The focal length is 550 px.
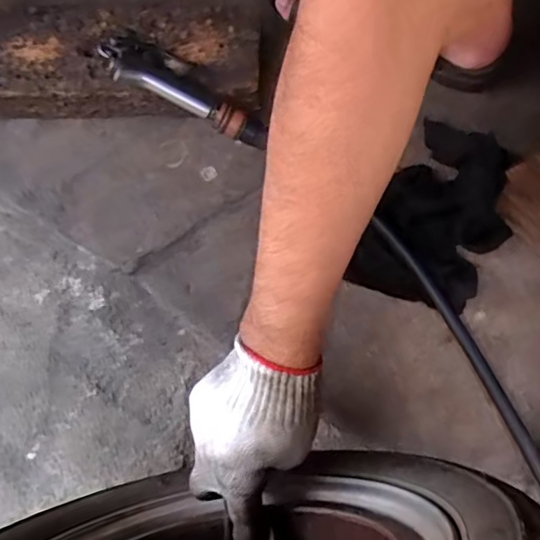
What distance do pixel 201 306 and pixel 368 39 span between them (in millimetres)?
340

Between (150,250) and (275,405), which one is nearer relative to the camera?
(275,405)

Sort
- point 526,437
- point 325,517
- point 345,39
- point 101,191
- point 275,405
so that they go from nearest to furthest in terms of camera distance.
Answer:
point 345,39
point 275,405
point 325,517
point 526,437
point 101,191

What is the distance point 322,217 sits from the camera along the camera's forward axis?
0.307 metres

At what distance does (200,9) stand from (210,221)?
217 millimetres

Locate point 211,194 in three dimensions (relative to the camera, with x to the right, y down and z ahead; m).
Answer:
(-0.059, -0.077, 0.560)

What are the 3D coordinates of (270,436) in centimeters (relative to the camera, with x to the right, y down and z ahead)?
(0.1, 10.8, 36.4)

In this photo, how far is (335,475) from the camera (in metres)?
0.433

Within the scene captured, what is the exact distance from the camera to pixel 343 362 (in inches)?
20.56

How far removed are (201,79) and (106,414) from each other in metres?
0.334

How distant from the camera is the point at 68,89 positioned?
53.7 cm

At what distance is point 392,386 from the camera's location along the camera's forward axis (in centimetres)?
51.1

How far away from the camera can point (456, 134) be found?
1.686 feet

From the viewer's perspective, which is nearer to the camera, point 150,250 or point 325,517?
point 325,517

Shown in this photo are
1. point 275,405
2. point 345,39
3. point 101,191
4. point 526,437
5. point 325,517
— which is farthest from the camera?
point 101,191

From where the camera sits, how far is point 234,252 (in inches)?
21.50

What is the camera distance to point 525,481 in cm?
49.3

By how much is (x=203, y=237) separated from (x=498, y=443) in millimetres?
339

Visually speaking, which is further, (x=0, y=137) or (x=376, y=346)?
(x=0, y=137)

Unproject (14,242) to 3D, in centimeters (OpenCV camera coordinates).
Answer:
(-26.0, -2.9, 57.7)

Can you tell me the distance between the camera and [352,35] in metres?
0.246

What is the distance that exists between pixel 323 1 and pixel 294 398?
24.5 centimetres

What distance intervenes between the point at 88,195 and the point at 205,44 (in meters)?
0.192
